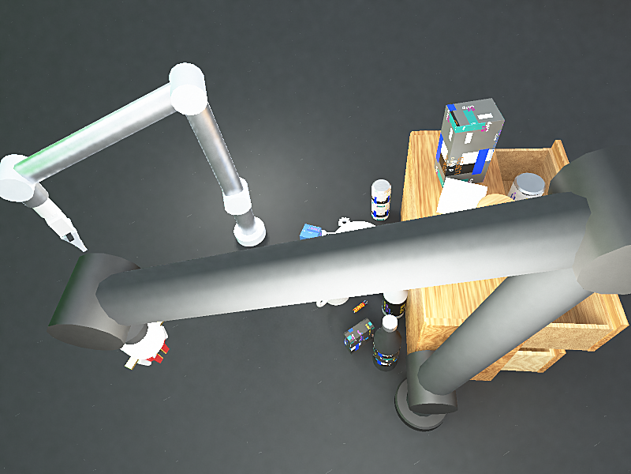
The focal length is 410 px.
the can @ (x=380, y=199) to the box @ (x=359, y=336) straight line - 401 mm
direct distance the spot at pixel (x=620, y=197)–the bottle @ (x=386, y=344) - 605 mm
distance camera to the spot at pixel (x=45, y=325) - 1156 mm
